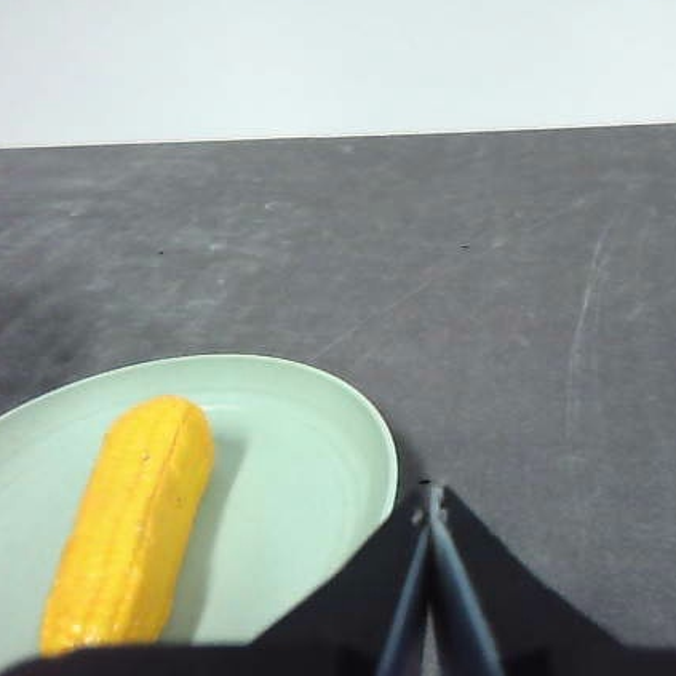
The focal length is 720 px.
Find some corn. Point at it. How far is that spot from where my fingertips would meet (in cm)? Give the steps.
Where the fingertips would meet: at (430, 506), depth ~ 13.4 cm
Corn: at (111, 596), depth ~ 22.6 cm
Forward = object depth - fingertip depth = 22.6 - 13.4 = 9.2 cm
Right of the fingertips ~ -10.0 cm
Down from the fingertips ~ 4.6 cm
Straight-line distance = sqrt(forward**2 + right**2 + down**2) = sqrt(9.2**2 + (-10.0)**2 + 4.6**2) = 14.3 cm
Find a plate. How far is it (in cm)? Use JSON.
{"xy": [302, 485], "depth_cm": 31.1}
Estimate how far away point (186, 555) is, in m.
0.282
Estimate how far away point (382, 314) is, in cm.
44.1
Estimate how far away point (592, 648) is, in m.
0.060
